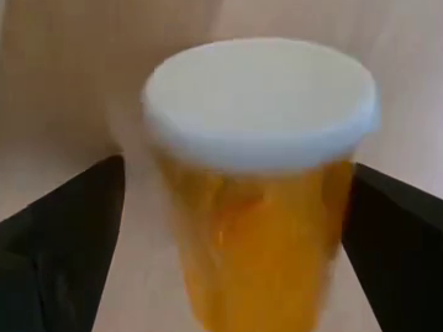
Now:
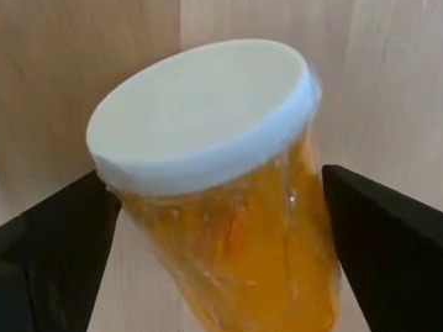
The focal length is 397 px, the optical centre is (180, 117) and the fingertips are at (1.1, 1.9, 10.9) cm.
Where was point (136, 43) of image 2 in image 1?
[173, 22]
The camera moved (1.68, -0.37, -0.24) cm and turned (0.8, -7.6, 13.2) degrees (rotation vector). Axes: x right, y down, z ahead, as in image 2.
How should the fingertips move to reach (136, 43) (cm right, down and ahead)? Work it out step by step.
Same point in image 1: (173, 22)
Lens distortion: small
Corrected for the turn = (173, 22) rotated by (-0.8, 7.6, -13.2) degrees = (204, 26)
Disparity in x = 204 - 136 = 68 px
Pixels from centre = 204 - 180 = 24 px
Depth = (focal length * move right - pixels from centre * move ahead) / disparity = (397 * 1.68 - 24 * (-0.24)) / 68 = (666.96 - (-5.76)) / 68 = 672.72 / 68 = 9.9 cm
Right of the camera = (x - centre x) * depth / focal length = (136 - 180) * 9.9 / 397 = -1.1 cm
Down from the camera = (y - centre y) * depth / focal length = (43 - 117) * 9.9 / 397 = -1.8 cm
From the fingertips = (right, down, depth) - fingertips = (-1.1, -1.8, 9.9) - (1.1, 1.9, 10.9) = (-2.2, -3.7, -1.0) cm
Would the fingertips close on that exact spot? no
